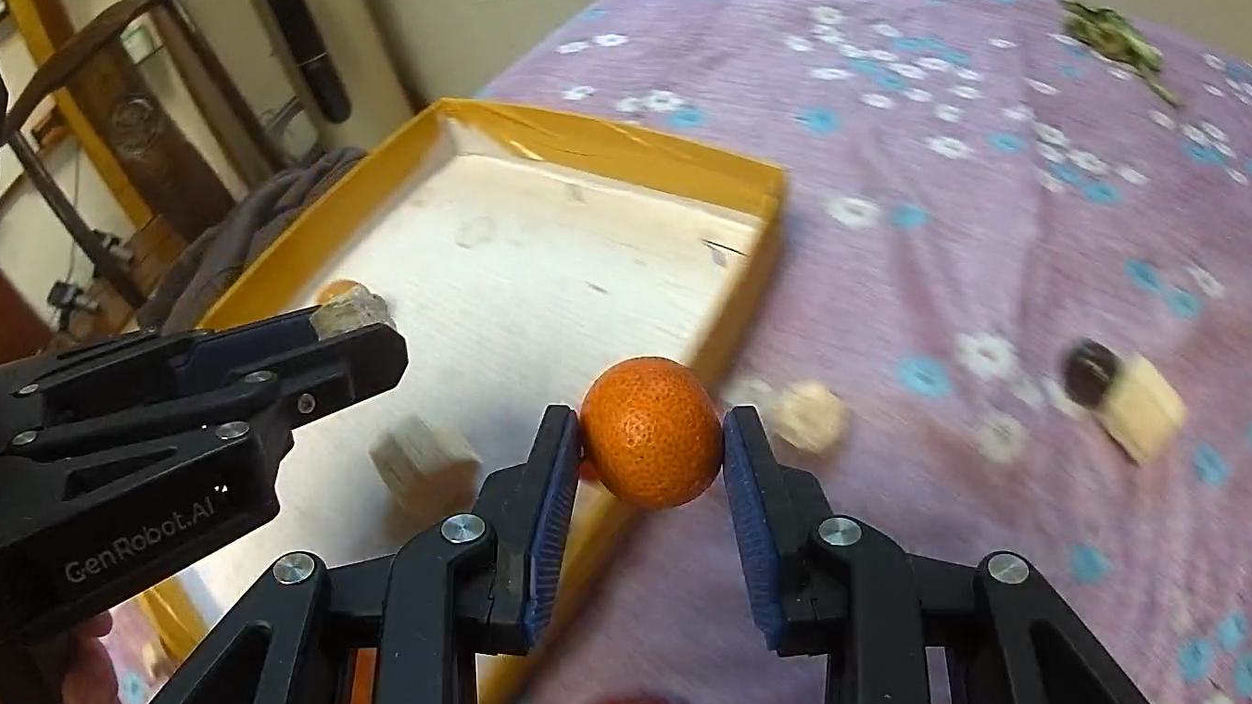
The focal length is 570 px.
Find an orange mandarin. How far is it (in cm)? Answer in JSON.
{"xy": [650, 431], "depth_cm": 10.6}
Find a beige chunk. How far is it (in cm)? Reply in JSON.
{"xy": [812, 414], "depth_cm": 19.5}
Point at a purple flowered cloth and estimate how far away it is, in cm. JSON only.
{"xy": [1067, 176], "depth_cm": 26.7}
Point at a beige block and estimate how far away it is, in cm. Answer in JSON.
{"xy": [1122, 389], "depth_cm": 15.8}
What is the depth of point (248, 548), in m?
0.190
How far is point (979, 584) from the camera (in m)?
0.061
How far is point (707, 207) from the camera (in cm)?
28.5
